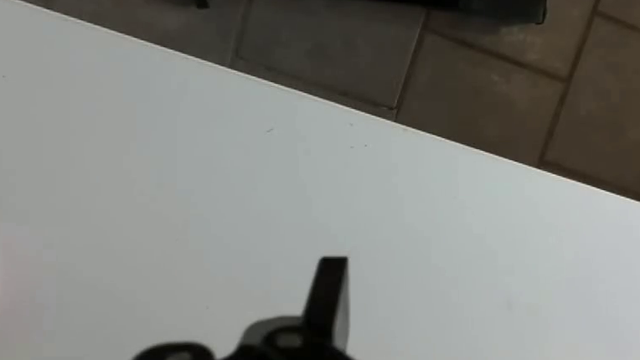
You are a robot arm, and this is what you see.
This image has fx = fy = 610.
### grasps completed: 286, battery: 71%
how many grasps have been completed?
286 grasps

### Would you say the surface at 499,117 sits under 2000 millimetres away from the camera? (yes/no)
yes

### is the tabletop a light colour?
yes, the tabletop is white or very pale.

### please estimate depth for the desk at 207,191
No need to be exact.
425 millimetres

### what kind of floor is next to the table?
it's a brownish tiled floor.

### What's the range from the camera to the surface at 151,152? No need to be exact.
421 millimetres

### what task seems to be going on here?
nothing clear, just a gripper over a bare tabletop

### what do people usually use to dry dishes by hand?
a tea towel

